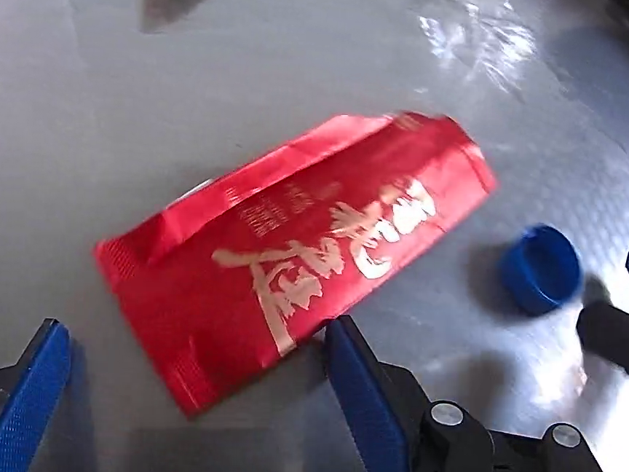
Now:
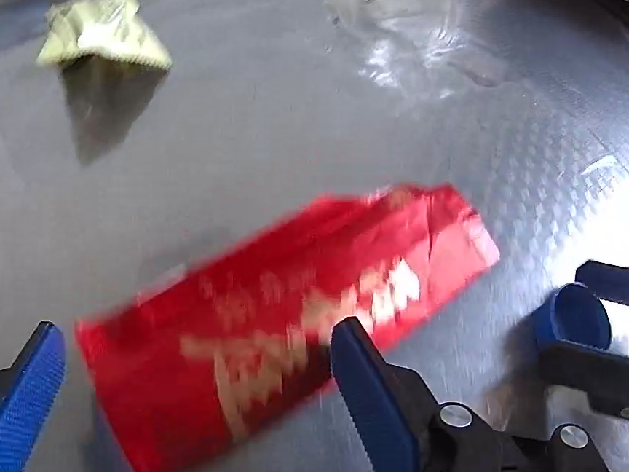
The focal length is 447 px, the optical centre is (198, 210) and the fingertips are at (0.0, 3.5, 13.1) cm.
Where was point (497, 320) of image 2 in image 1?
[490, 243]
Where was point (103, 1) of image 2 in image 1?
out of view
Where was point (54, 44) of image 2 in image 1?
out of view
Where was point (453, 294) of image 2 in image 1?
[462, 215]
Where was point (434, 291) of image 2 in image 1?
[447, 209]
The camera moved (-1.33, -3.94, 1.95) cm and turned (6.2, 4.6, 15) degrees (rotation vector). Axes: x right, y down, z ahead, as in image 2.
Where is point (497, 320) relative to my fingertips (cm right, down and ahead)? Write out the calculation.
In image 1: (490, 243)
Lens distortion: too large to triangulate
Depth ≈ 12.8 cm
Right of the camera ≈ 10.5 cm
Down from the camera ≈ 3.9 cm
Offset = (right, down, depth) − fingertips = (10.5, 3.9, 12.8) − (0.0, 3.5, 13.1) = (10.5, 0.4, -0.3) cm
Between the fingers? no
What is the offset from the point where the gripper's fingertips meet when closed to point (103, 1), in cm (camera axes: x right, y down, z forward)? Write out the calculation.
In image 1: out of view, so can't triangulate
Depth ≈ 22.0 cm
Right of the camera ≈ -5.1 cm
Down from the camera ≈ -11.3 cm
Offset = (right, down, depth) − fingertips = (-5.1, -11.3, 22.0) − (0.0, 3.5, 13.1) = (-5.1, -14.8, 8.9) cm
Between the fingers? no
